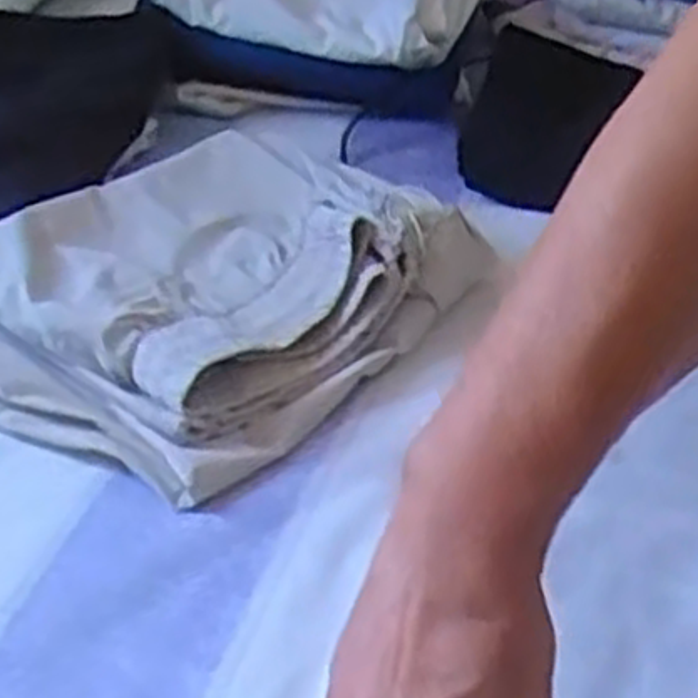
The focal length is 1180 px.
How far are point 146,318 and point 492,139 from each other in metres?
0.35

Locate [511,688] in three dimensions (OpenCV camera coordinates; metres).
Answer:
(0.049, 0.103, 0.363)

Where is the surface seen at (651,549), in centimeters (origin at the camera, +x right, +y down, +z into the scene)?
(14.8, 9.8, 57.6)

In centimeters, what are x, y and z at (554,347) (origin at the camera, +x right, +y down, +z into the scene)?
(6.3, 0.0, 36.1)

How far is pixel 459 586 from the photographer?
363mm

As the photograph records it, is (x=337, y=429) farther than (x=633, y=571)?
Yes

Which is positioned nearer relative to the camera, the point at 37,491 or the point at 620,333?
the point at 620,333

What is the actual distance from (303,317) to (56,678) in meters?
0.23

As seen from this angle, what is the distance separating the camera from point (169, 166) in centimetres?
80.9

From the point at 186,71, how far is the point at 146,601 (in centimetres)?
46.1

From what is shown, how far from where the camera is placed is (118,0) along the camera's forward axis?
1.08m

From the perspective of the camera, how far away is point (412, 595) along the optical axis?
37.1 centimetres

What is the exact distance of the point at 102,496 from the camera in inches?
24.25

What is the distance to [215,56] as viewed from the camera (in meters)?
0.89

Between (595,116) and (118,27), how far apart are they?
0.36m

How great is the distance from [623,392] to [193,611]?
0.897ft

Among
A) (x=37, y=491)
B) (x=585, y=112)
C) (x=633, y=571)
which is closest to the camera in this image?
(x=633, y=571)

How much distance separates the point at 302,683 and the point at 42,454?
0.20 metres

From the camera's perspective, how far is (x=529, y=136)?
2.904 ft

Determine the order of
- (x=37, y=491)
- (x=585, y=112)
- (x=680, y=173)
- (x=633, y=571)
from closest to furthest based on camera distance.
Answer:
(x=680, y=173), (x=633, y=571), (x=37, y=491), (x=585, y=112)

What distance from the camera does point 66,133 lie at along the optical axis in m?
0.84

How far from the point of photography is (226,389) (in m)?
0.64

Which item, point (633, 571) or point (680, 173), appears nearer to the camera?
point (680, 173)
